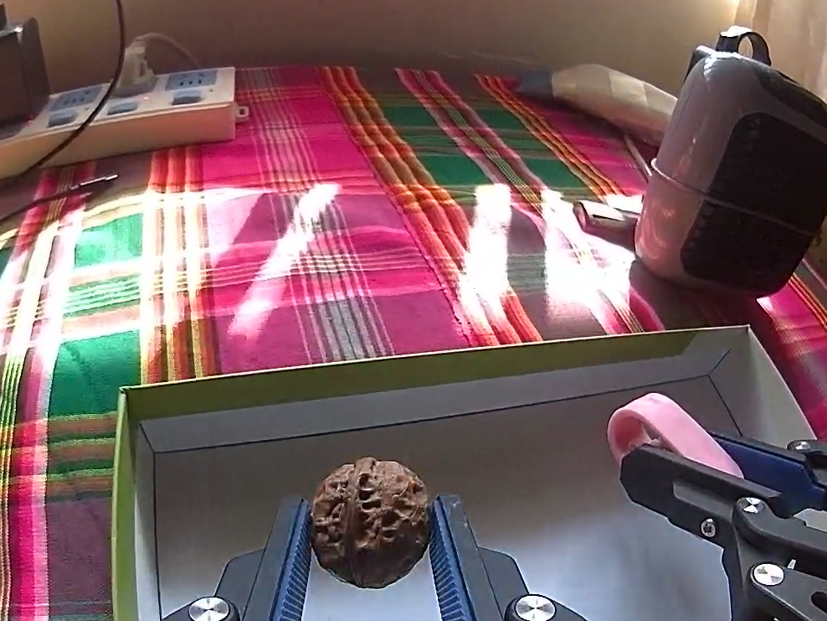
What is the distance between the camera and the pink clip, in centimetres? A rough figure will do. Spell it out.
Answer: Fourteen centimetres.
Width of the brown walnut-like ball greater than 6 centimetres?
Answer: No.
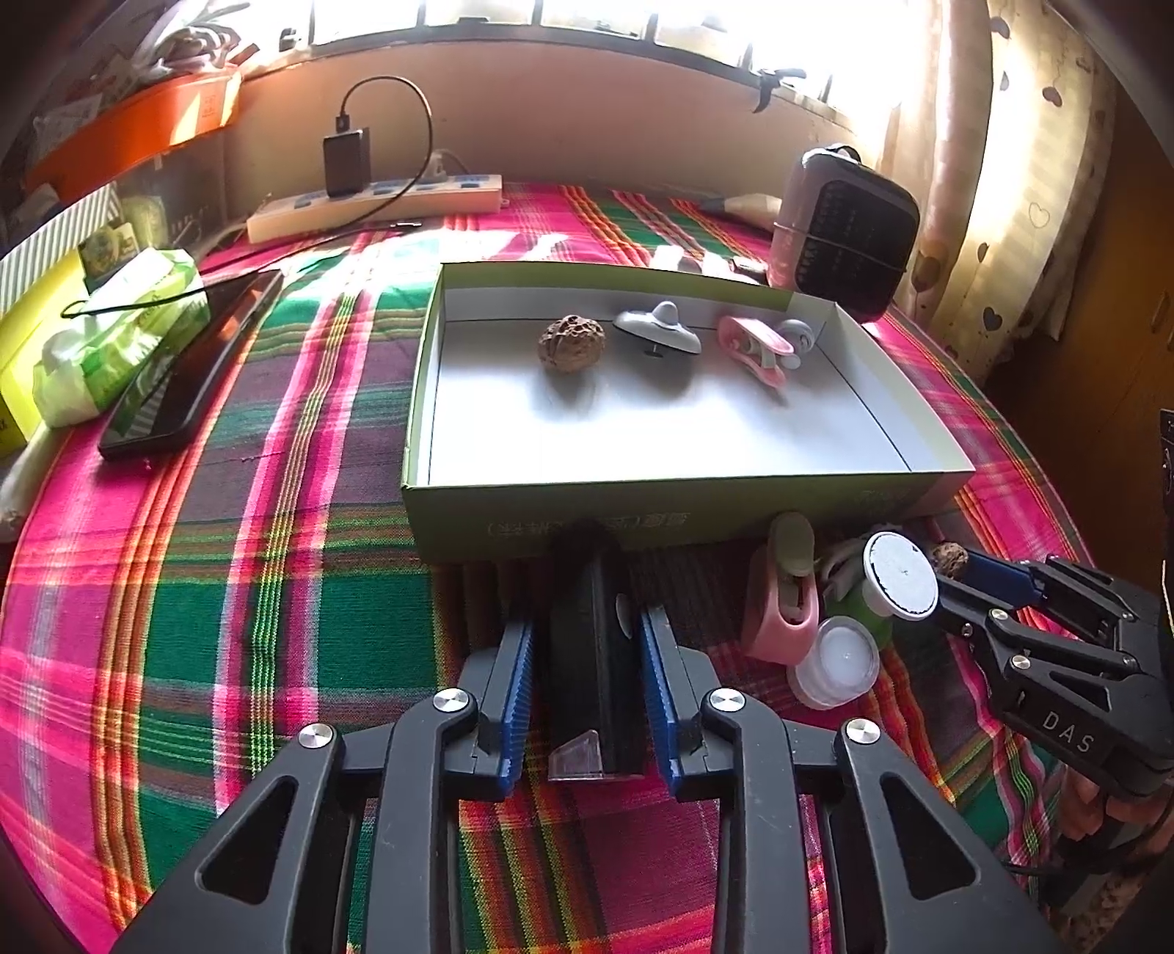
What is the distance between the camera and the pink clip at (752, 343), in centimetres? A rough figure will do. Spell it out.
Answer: Twenty-two centimetres.
